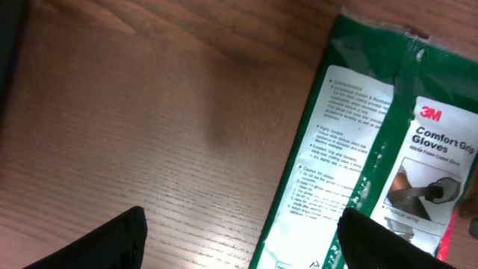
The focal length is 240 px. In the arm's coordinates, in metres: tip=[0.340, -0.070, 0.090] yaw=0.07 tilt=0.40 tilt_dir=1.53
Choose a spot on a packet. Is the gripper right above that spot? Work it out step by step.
Packet: pixel (382, 161)
Going straight down, the gripper lands at: (234, 168)
Error right in the picture ≈ 0.110 m
Error up in the picture ≈ 0.010 m
Picture right, in the arm's axes = (cos(yaw), sin(yaw)) = (cos(0.07), sin(0.07)) = (0.998, 0.070)
Picture up, in the arm's axes = (-sin(yaw), cos(yaw)) = (-0.070, 0.998)
Move = error right × picture right + error up × picture up = 0.110 × (0.998, 0.070) + 0.010 × (-0.070, 0.998) = (0.109, 0.018) m
New position = tip + move = (0.340, -0.070) + (0.109, 0.018) = (0.449, -0.052) m
Length of the move = √(0.109² + 0.018²) = 0.110 m
Lined up (within 0.02 m)? 0.110 ≥ 0.02, so no
